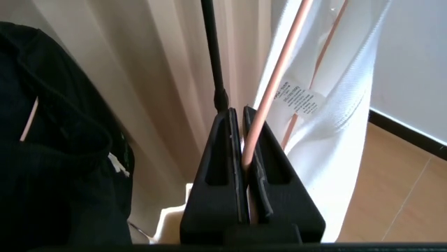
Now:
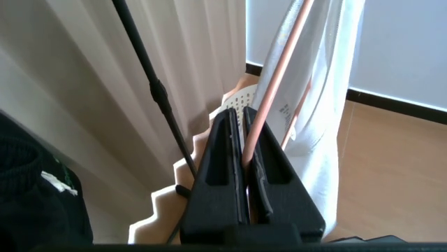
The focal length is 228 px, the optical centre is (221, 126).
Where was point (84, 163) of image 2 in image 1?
[139, 144]
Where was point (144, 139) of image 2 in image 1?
[195, 135]
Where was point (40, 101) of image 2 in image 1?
[119, 83]
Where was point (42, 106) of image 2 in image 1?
[120, 88]
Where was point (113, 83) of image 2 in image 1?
[182, 79]
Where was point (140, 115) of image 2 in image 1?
[197, 112]
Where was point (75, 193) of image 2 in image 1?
[127, 175]
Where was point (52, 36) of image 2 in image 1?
[144, 30]
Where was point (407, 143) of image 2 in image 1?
out of view
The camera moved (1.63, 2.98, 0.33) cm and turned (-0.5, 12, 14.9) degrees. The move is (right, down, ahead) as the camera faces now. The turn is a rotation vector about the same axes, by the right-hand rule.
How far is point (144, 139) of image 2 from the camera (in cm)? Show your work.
In image 1: (195, 135)
Lens distortion: small
Corrected for the turn = (195, 135) rotated by (0.5, -12, -14.9) degrees = (148, 146)
Shift in y = 146 − 139 = 7 px, too small to triangulate
Estimated depth ≈ 90.1 cm
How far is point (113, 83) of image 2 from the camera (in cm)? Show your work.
In image 1: (182, 79)
Lens distortion: small
Corrected for the turn = (182, 79) rotated by (0.5, -12, -14.9) degrees = (119, 93)
Shift in y = 93 − 83 = 10 px
Pixels from centre = 93 − 126 = -33 px
Depth = (focal length × move down − pixels from centre × move ahead) / shift = (228 × 2.98 − (-33) × 0.33) / 10 = (679.44 − (-10.89)) / 10 = 690.33 / 10 = 69.0 cm
